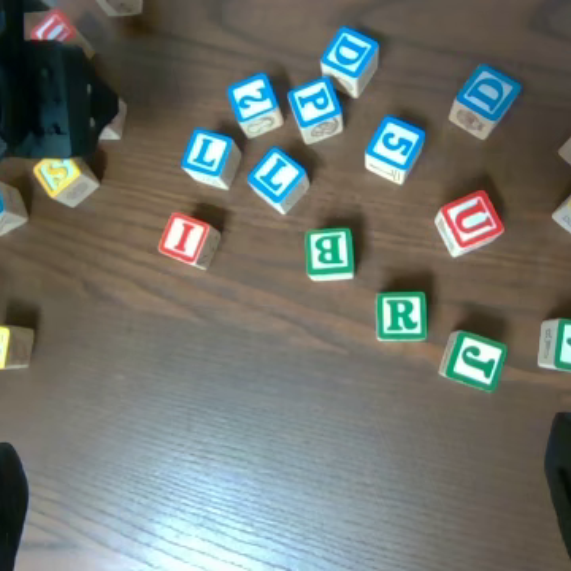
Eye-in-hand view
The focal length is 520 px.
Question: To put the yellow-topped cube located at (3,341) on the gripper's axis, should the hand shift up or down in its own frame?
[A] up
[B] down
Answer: B

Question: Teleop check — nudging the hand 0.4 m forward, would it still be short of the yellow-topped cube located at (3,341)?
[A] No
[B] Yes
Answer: A

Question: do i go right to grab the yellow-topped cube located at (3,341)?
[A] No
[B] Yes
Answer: A

